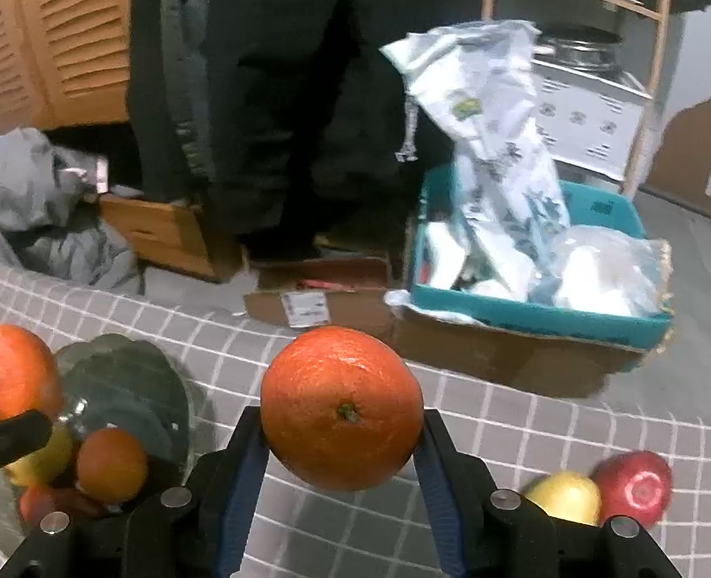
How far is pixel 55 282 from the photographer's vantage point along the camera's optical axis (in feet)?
1.45

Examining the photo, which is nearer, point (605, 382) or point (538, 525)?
point (538, 525)

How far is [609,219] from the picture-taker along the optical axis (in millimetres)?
597

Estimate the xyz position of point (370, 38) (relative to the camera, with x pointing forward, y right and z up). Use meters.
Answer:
(0.449, 0.021, 0.311)

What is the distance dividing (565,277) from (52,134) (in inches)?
44.07

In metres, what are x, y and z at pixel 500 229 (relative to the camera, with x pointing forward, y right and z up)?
(0.506, 0.185, 0.078)

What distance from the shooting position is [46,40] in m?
0.57

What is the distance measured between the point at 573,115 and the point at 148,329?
667mm

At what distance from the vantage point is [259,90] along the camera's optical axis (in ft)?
1.48

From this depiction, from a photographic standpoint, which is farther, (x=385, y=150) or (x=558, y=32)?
(x=558, y=32)

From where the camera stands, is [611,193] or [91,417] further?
[611,193]

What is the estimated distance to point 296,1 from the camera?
0.40 metres

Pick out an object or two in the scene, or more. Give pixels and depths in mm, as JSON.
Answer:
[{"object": "yellow apple", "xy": [564, 496], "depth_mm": 233}, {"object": "cardboard box", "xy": [316, 296], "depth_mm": 722}, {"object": "red apple", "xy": [633, 486], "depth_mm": 233}]

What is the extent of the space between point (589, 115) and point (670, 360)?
2.099 feet

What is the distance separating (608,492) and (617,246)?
30.2 cm

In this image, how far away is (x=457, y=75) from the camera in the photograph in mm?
405

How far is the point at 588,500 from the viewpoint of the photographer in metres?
0.23

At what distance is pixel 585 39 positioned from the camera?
571 millimetres
